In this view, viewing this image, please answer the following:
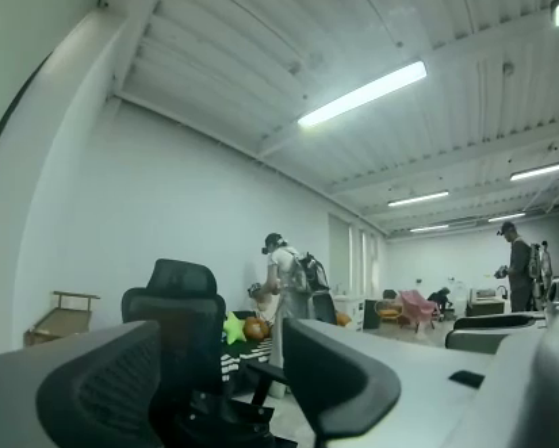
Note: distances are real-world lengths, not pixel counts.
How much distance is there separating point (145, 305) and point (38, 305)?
78.5 centimetres

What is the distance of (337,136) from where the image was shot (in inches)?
108.21

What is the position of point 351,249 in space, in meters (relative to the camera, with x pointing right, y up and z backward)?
(1.870, -0.658, -5.411)

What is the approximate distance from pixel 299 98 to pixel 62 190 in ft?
7.69

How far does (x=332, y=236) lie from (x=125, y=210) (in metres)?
4.06

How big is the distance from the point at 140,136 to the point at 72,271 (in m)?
1.51

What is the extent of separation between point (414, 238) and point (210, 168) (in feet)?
22.29

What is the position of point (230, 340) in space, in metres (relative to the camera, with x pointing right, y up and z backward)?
(-0.463, -1.244, -1.966)

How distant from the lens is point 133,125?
166.2 cm

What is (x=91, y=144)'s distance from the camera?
1.31 metres

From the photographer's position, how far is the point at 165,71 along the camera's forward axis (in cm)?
151.3

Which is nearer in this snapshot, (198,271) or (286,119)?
(198,271)

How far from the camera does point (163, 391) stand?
2.087ft

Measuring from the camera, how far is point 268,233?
3012mm

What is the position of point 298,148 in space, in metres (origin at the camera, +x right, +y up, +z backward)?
(0.310, 1.123, -3.021)

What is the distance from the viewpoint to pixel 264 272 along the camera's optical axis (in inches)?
111.84

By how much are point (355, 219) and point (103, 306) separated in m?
5.77

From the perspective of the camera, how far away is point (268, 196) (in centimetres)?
312.1

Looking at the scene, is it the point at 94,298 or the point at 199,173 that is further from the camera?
the point at 199,173

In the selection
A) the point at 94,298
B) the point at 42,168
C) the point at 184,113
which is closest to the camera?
the point at 42,168

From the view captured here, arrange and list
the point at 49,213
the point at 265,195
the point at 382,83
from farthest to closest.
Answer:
the point at 265,195 > the point at 382,83 > the point at 49,213

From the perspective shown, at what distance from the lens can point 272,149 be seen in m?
2.69

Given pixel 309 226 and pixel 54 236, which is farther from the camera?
pixel 309 226
